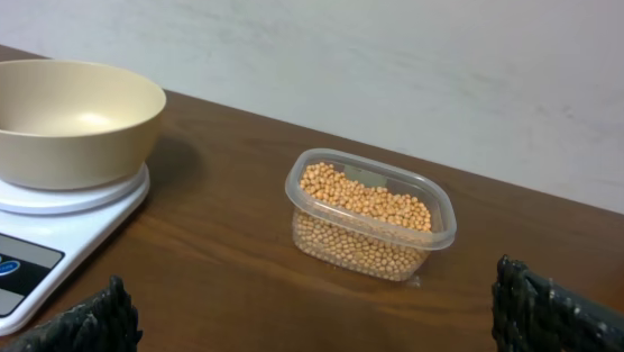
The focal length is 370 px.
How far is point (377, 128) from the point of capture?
601 mm

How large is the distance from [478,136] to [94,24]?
648 millimetres

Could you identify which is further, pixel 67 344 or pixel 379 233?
pixel 379 233

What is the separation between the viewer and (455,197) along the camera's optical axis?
0.53 m

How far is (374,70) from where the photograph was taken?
1.829 ft

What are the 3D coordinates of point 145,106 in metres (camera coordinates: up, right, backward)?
(0.070, -0.169, -0.363)

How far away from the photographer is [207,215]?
1.224ft

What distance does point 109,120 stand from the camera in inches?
14.88

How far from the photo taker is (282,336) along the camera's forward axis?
276 millimetres

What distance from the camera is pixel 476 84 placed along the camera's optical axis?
548mm

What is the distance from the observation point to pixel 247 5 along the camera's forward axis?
0.54m

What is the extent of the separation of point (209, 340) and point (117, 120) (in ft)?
0.82

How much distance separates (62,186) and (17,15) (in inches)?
20.17

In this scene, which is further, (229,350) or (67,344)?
(229,350)

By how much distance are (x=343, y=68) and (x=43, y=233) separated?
0.44 m

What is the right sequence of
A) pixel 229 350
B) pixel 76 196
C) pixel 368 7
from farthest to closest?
pixel 368 7
pixel 76 196
pixel 229 350

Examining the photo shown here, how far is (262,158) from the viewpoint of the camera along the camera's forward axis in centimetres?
50.0

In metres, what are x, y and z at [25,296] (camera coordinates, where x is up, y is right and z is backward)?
(-0.080, -0.191, -0.235)

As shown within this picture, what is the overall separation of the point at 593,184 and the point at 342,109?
42.3 centimetres

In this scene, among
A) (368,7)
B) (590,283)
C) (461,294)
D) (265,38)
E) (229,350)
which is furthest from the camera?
(265,38)

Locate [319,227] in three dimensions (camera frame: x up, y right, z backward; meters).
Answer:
(-0.046, 0.006, -0.327)

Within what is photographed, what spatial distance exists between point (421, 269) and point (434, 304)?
0.145 ft

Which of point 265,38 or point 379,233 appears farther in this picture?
point 265,38
